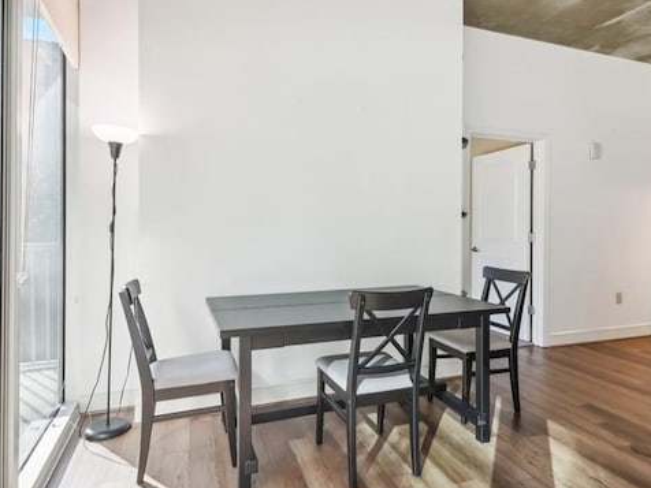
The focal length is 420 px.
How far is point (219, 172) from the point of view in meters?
2.83

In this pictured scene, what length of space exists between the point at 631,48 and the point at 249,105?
13.5ft

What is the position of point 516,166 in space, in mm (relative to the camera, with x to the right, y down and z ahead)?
(2045, -836, 4494)

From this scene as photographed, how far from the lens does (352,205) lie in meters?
3.13

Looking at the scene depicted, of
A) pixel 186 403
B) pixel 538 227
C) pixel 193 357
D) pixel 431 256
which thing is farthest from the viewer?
pixel 538 227

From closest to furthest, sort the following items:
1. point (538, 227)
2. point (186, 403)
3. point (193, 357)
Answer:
1. point (193, 357)
2. point (186, 403)
3. point (538, 227)

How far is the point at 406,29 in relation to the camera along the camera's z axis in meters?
3.27

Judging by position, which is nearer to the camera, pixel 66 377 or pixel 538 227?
pixel 66 377

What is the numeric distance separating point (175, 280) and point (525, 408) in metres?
2.47

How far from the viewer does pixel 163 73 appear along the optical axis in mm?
2710

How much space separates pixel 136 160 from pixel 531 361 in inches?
144

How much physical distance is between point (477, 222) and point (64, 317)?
4.14 m

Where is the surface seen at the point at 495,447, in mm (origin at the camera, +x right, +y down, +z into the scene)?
(933, 1115, 2298)

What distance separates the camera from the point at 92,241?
2.75 metres

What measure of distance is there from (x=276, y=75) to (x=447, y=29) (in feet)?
4.92

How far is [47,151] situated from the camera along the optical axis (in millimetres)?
2409

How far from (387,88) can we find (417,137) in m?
0.44

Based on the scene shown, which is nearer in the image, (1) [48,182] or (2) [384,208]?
(1) [48,182]

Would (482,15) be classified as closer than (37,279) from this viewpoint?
No

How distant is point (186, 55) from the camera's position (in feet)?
9.02

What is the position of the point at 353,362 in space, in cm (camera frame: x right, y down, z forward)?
(13, 55, 196)

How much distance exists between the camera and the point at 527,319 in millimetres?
4443

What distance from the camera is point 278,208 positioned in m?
2.95
